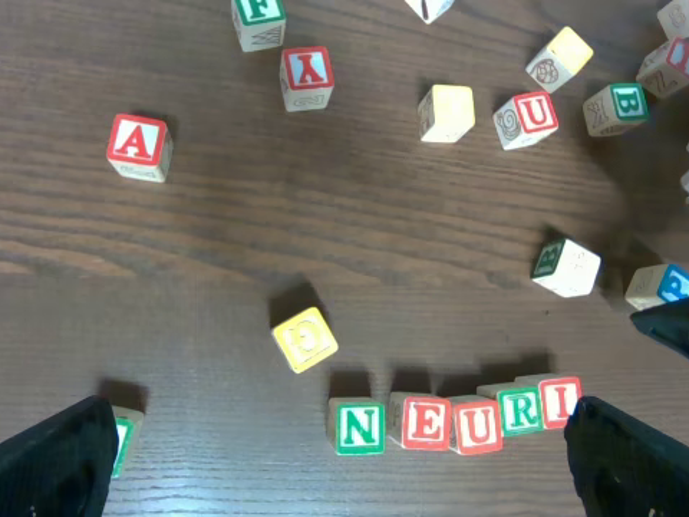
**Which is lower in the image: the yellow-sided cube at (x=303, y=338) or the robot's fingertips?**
the robot's fingertips

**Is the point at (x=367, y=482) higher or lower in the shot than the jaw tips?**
lower

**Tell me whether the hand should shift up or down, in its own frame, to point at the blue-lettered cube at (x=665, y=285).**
down

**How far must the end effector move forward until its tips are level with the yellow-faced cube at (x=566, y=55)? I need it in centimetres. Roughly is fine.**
approximately 31 cm

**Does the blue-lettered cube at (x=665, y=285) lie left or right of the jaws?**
right

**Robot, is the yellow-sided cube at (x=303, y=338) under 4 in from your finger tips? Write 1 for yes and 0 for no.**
0

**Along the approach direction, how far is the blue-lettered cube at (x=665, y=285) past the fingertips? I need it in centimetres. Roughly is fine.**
approximately 22 cm

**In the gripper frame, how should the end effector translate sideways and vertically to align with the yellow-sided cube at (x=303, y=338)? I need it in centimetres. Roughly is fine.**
2 cm to the left, then 9 cm down

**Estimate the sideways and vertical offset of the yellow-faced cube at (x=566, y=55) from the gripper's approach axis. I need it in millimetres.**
172 mm to the right, then 57 mm up

